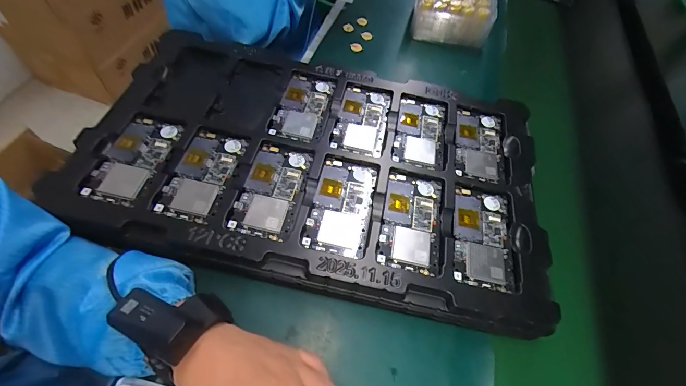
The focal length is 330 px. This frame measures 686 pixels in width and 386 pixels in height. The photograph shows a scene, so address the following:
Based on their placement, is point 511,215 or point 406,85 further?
point 406,85

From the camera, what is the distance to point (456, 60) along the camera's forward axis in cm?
61.4

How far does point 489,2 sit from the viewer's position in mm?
600

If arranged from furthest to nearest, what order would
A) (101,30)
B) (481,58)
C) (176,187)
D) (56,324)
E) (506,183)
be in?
1. (101,30)
2. (481,58)
3. (506,183)
4. (176,187)
5. (56,324)

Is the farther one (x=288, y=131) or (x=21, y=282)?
(x=288, y=131)

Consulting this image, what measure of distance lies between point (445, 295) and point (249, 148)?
28.5cm

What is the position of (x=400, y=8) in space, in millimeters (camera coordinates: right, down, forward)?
(119, -381, 687)

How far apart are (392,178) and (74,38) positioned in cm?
133.2

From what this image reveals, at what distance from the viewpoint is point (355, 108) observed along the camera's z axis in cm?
46.6

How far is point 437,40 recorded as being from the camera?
618 millimetres

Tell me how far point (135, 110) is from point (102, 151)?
0.069 m

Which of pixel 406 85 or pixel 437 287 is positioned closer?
pixel 437 287

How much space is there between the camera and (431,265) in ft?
1.174

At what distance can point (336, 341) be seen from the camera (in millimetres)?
351

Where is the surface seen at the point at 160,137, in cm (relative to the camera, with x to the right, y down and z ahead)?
(-22.9, -6.9, 41.5)

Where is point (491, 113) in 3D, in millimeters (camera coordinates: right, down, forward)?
(218, -117, 489)

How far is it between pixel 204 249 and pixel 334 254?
0.133 meters

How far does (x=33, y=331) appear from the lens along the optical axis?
0.292 m

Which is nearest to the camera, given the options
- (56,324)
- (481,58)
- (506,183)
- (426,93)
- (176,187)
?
(56,324)

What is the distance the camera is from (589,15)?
2.635 feet

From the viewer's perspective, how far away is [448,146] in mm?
450

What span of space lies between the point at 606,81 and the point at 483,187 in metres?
0.663

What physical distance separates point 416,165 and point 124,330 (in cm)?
34.4
